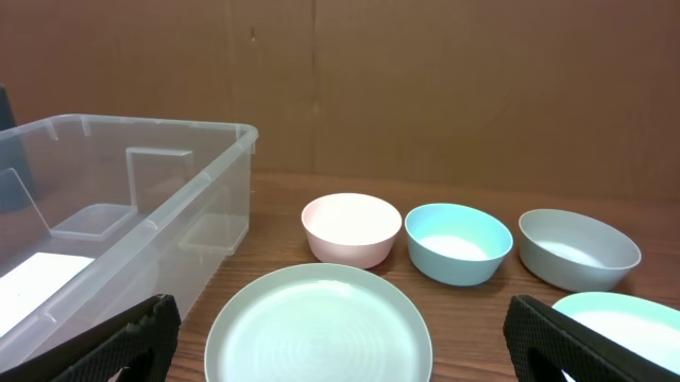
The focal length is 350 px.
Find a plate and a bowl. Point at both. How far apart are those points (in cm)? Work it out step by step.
Plate: at (320, 323), depth ≈ 32.6 cm
Bowl: at (459, 238), depth ≈ 44.6 cm
Offset across the image ≈ 18.6 cm
Depth offset = 44.6 − 32.6 = 12.0 cm
Distance = √(offset across the image² + depth offset²) = √(18.6² + 12.0²) = 22.1 cm
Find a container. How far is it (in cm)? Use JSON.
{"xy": [109, 224], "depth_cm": 46.2}
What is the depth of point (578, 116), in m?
0.55
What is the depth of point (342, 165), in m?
0.63
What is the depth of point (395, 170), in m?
0.62
